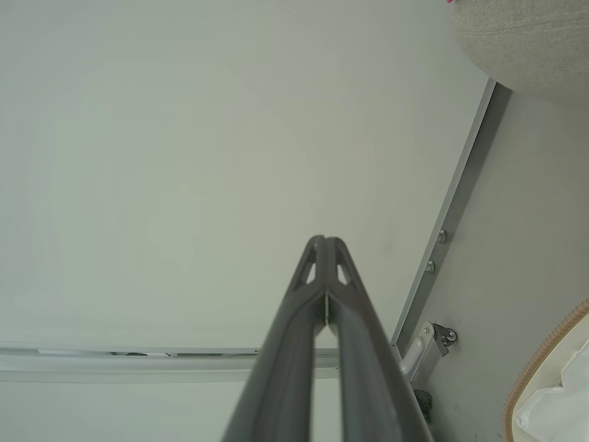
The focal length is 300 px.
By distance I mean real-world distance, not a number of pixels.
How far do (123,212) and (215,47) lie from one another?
393mm

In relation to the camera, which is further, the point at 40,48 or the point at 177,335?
the point at 177,335

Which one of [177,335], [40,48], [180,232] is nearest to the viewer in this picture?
[40,48]

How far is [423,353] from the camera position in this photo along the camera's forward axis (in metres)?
0.76

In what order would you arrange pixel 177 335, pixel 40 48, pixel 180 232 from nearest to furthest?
1. pixel 40 48
2. pixel 180 232
3. pixel 177 335

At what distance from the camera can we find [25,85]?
0.54 m

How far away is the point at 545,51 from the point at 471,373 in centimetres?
71.4

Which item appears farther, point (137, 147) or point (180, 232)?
point (180, 232)

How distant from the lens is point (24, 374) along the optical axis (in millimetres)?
724

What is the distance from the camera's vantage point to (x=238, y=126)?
1.975 ft

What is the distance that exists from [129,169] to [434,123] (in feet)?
2.08

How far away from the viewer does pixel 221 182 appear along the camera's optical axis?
65.4 centimetres

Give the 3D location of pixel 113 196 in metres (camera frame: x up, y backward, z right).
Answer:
(0.051, -0.650, -0.379)

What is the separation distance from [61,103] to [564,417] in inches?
36.67

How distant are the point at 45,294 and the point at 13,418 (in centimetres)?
27.1

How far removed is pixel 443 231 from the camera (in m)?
0.81

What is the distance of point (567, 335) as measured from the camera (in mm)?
317

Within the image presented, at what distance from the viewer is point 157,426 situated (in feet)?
2.19

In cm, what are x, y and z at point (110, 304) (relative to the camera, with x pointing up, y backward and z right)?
(-21.6, -79.7, -47.2)

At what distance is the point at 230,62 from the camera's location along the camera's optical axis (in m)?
0.55

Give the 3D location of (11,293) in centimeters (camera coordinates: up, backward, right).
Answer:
(-17.7, -75.2, -69.3)

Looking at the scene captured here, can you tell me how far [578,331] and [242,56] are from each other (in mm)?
638

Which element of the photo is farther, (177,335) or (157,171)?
(177,335)
